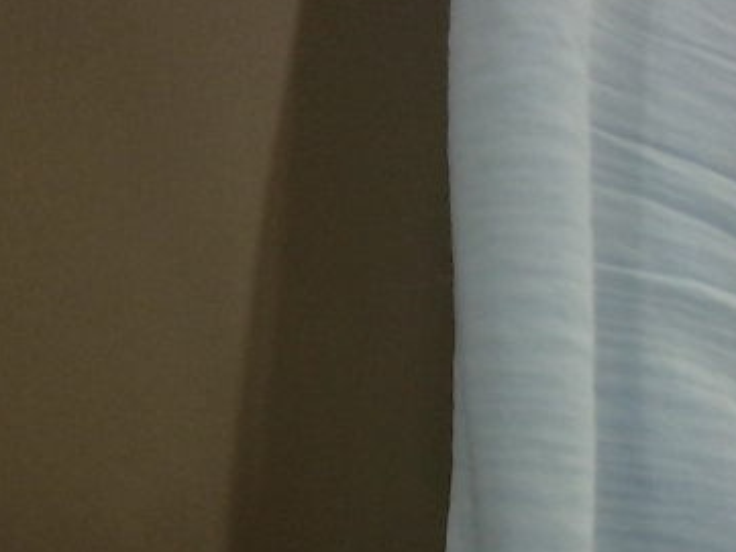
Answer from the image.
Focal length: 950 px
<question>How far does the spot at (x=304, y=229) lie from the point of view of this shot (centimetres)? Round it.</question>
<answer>19 centimetres</answer>
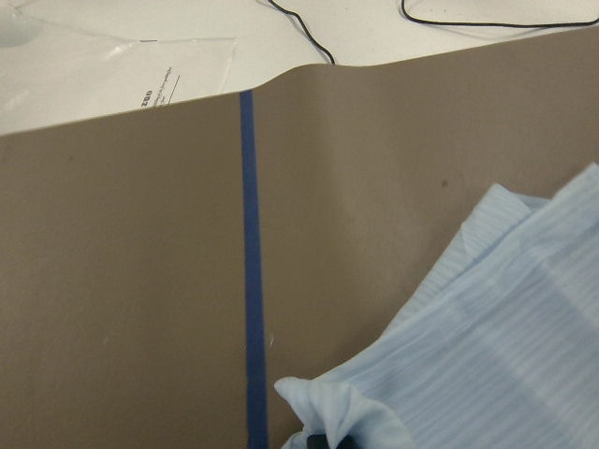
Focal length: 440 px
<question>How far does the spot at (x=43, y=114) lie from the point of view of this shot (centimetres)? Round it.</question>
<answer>51 centimetres</answer>
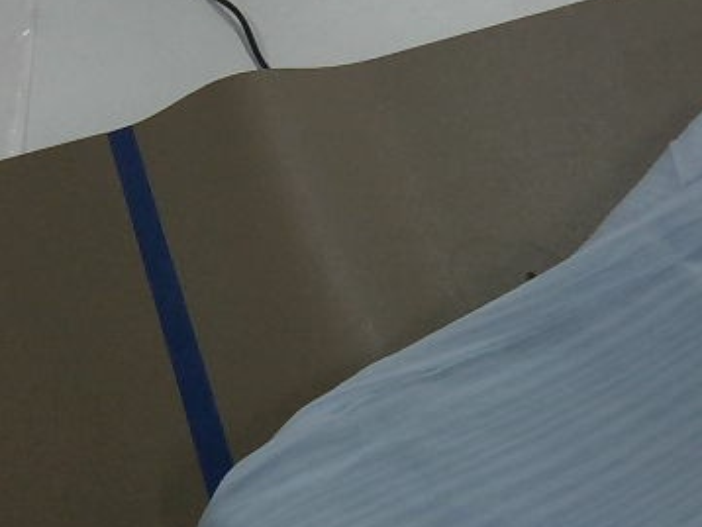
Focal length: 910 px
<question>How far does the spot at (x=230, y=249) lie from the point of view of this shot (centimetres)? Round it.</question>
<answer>32 centimetres</answer>
